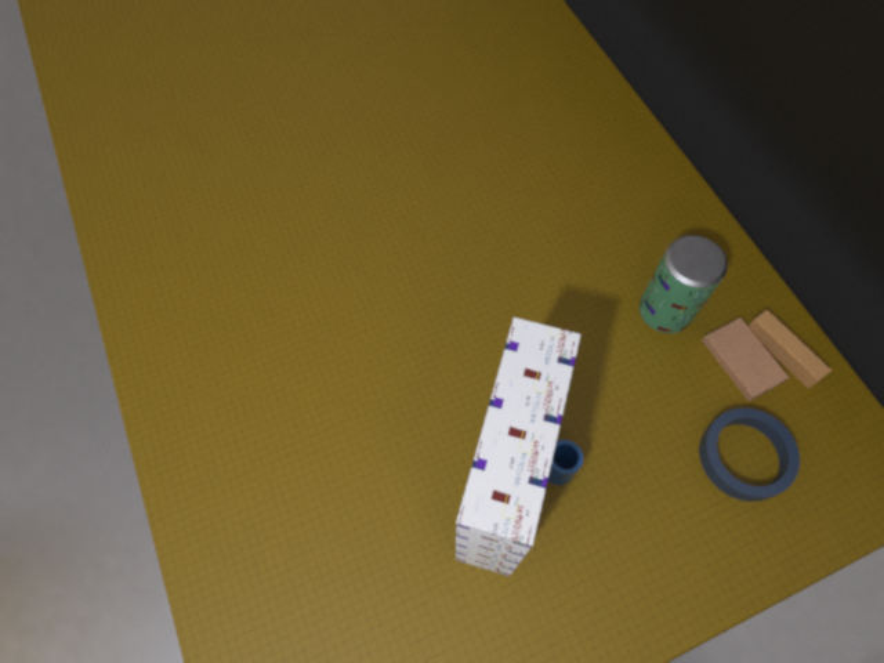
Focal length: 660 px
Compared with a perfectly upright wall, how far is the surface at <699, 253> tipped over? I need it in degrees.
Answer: 90 deg
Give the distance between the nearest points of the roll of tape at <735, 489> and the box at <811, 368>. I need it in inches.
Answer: 2.8 inches
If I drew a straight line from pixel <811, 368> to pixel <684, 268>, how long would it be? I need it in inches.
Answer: 8.0 inches
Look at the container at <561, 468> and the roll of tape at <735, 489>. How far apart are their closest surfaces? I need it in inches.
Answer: 5.6 inches
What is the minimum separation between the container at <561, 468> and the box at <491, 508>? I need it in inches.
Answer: 0.3 inches
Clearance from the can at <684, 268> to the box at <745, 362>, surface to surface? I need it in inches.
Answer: 0.9 inches
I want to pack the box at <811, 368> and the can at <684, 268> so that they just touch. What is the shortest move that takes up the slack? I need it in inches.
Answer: 2.5 inches
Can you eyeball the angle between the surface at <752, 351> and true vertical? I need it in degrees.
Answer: 90 deg
